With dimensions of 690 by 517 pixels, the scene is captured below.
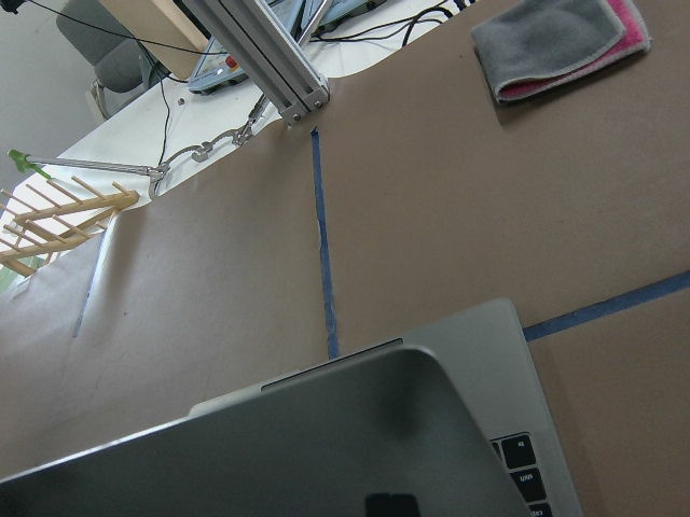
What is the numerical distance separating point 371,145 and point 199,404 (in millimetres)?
310

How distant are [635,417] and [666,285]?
0.084 meters

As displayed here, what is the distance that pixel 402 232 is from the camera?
1.453ft

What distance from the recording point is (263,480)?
155 millimetres

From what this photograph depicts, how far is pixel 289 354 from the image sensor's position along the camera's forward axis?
44.0 centimetres

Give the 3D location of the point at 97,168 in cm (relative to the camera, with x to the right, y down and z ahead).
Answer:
(-55.6, -19.8, 111.3)

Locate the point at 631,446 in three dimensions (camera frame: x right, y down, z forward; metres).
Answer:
(0.155, 0.103, 0.271)

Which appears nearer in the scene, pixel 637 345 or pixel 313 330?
pixel 637 345

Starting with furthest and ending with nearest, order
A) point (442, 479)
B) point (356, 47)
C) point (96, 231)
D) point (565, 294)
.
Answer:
point (96, 231) → point (356, 47) → point (565, 294) → point (442, 479)

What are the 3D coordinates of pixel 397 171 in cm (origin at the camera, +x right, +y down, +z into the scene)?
(5.0, -8.3, 48.6)

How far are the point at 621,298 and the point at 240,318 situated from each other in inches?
13.34

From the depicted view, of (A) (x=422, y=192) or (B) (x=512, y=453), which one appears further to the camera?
(A) (x=422, y=192)

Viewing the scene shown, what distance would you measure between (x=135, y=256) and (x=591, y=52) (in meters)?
0.590

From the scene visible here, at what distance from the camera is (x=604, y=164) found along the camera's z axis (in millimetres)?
368

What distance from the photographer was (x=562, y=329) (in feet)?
1.060

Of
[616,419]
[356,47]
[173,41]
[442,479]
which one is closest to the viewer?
[442,479]

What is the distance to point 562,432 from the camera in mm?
292

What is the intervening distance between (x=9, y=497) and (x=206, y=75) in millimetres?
1034

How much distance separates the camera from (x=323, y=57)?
90.0cm

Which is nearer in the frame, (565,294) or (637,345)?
(637,345)

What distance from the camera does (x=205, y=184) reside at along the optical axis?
0.684m

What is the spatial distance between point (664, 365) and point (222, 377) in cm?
35.6

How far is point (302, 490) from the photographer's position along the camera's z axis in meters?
0.153
